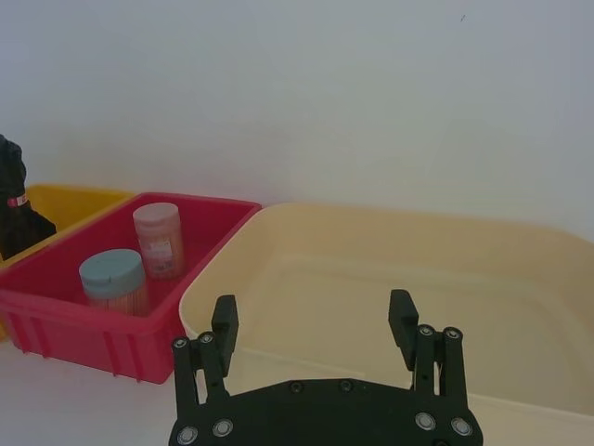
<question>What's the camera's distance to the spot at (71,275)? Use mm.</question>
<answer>Its depth is about 391 millimeters.</answer>
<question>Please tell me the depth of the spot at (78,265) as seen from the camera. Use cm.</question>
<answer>Looks like 39.8 centimeters.</answer>
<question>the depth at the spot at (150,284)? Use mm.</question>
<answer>Close to 423 millimeters.</answer>
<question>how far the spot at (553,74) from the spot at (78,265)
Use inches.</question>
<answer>Looks like 20.2 inches.</answer>
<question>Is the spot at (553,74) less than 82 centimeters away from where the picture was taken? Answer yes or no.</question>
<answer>Yes.</answer>
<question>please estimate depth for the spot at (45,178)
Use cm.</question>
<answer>It's about 57.2 centimeters away.</answer>
